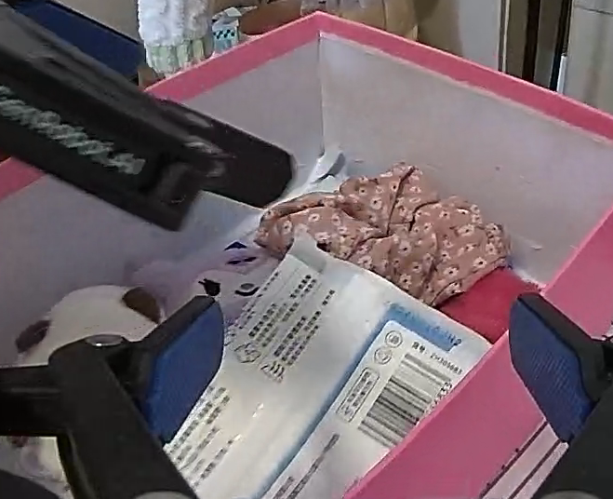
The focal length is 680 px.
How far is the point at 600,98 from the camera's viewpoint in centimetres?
105.7

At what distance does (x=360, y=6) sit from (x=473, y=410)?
105.1 cm

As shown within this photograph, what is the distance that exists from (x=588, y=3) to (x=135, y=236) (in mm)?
900

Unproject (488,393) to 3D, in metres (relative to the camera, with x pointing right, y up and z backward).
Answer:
(0.055, -0.045, -0.204)

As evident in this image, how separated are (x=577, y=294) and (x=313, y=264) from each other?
0.099 metres

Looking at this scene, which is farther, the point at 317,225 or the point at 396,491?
the point at 317,225

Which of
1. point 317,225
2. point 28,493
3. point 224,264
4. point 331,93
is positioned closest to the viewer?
point 28,493

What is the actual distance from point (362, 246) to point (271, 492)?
0.371 feet

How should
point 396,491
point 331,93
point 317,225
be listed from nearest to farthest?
point 396,491 < point 317,225 < point 331,93

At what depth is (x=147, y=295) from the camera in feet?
0.896

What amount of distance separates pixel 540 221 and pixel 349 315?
0.426ft

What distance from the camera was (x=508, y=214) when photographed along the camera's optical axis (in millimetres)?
342

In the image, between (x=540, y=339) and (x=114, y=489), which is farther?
(x=540, y=339)

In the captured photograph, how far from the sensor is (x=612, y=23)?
96.6 centimetres

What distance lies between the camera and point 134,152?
128 mm

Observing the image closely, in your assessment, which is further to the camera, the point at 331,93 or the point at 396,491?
the point at 331,93

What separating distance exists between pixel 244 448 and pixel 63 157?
0.149m

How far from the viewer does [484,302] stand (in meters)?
0.297

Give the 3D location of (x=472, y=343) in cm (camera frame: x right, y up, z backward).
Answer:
(5.8, -3.4, -24.1)

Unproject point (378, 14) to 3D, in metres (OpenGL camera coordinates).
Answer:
(0.121, 0.404, -1.148)

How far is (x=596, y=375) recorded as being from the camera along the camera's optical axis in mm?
94

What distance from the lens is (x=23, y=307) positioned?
31.2 cm

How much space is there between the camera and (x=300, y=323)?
0.258 metres
